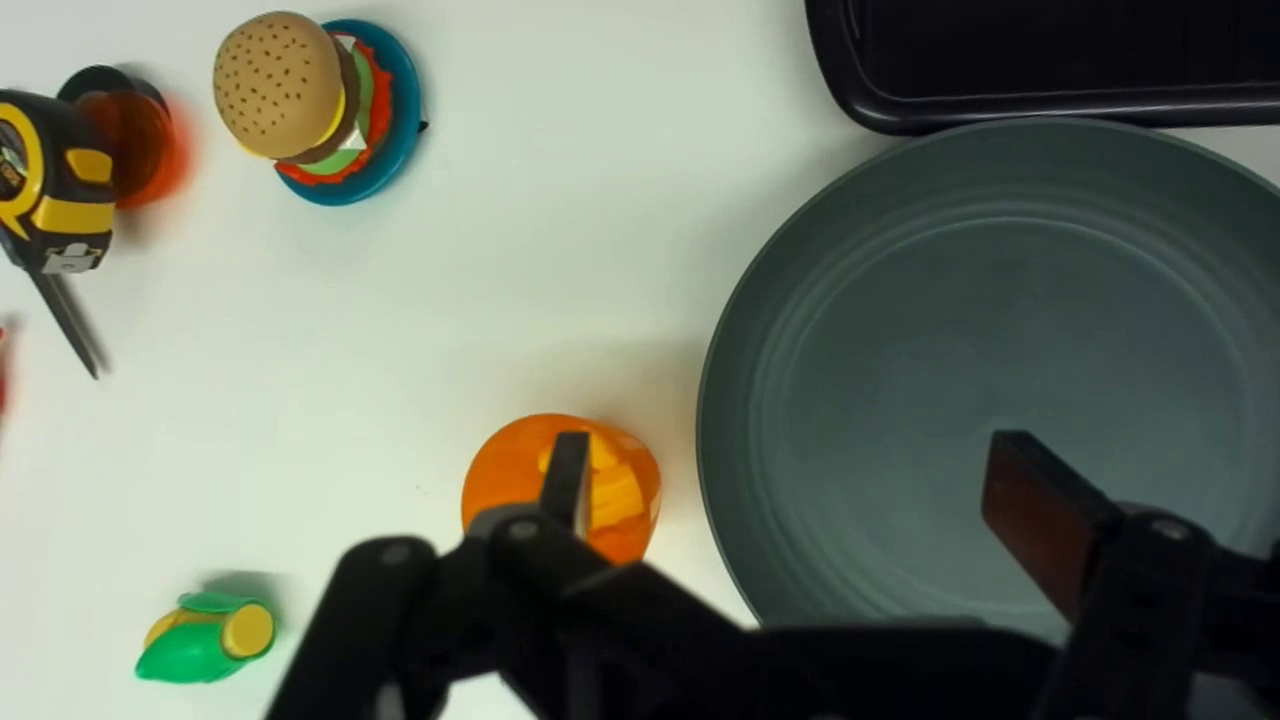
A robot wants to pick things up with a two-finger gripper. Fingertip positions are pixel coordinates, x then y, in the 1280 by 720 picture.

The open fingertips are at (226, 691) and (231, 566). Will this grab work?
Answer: Yes

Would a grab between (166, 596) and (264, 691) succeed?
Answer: Yes

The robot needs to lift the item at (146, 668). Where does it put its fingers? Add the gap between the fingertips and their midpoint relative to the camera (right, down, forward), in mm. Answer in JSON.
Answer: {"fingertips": [[228, 572], [228, 685]], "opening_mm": 62, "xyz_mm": [-228, 146, 403]}

